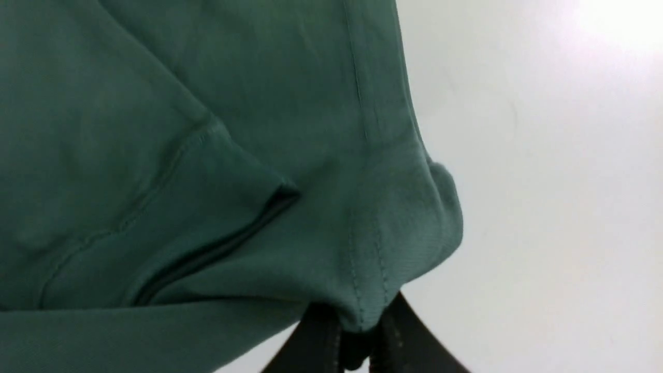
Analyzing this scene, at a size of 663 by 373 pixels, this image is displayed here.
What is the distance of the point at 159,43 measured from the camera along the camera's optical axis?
21.4cm

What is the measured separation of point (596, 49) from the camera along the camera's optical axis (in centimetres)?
23.1

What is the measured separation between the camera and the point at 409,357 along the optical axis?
0.080 metres

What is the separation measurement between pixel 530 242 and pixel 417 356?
195mm

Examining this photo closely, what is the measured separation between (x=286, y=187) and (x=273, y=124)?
31mm

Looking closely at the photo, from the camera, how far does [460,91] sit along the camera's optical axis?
231 millimetres

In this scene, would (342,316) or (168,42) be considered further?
(168,42)

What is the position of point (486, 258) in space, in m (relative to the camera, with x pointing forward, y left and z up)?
(0.253, -0.078, -0.034)

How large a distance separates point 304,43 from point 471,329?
6.91 inches

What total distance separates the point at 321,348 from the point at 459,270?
0.182m

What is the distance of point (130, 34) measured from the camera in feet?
0.697

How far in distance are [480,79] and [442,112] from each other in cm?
2.4

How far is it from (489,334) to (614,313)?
0.073 meters

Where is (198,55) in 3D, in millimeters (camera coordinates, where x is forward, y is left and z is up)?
(215, 65, 64)

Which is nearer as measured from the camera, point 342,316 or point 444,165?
point 342,316

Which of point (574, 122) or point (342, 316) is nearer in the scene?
point (342, 316)

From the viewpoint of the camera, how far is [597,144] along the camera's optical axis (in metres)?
0.243

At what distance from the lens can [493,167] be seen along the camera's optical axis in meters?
0.241

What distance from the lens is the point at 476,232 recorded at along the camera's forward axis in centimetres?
24.9

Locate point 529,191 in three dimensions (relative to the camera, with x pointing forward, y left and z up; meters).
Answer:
(0.246, -0.098, 0.002)

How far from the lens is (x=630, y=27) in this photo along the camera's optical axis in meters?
0.230
